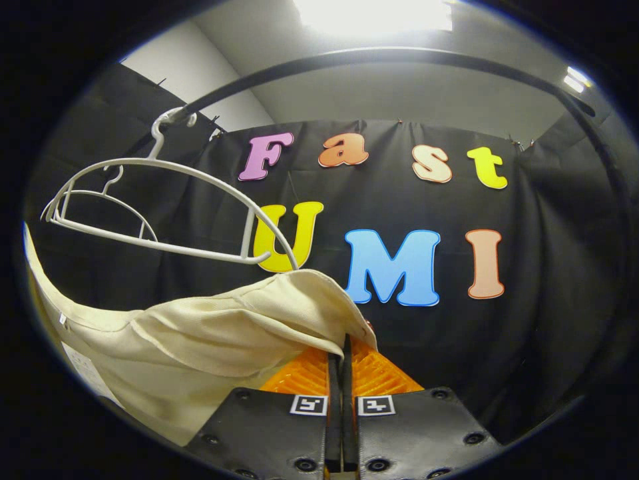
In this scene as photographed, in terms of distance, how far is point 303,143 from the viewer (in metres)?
0.962

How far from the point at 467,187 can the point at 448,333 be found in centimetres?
65.6

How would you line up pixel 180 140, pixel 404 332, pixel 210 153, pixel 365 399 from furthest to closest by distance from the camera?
pixel 210 153 > pixel 180 140 > pixel 404 332 > pixel 365 399

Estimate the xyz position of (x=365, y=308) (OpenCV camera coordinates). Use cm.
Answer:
(14.6, 25.5, 65.4)

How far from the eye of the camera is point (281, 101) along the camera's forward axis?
213.9 centimetres

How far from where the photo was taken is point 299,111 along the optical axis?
2.297 m

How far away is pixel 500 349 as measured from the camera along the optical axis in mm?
472

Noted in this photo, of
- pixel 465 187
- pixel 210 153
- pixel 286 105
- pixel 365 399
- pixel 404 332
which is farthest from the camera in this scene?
pixel 286 105

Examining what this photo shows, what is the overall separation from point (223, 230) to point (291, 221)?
32.1 centimetres

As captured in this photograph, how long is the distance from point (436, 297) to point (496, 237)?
1.206 ft

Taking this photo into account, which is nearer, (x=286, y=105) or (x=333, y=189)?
(x=333, y=189)

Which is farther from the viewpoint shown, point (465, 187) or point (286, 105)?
point (286, 105)

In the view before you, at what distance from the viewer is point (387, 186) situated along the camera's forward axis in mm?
787

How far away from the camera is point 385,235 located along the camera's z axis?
723mm

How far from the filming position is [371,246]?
721 mm

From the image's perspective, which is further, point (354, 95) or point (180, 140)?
point (354, 95)

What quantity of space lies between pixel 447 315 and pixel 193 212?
3.965 feet

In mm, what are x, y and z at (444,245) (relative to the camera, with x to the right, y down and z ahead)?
(442, 18, 660)

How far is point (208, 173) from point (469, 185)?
52.39 inches

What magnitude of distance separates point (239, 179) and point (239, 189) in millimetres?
69

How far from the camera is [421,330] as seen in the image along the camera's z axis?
23.09 inches

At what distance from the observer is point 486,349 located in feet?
1.626

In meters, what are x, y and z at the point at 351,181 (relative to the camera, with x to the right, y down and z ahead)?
(0.125, -0.269, 0.829)
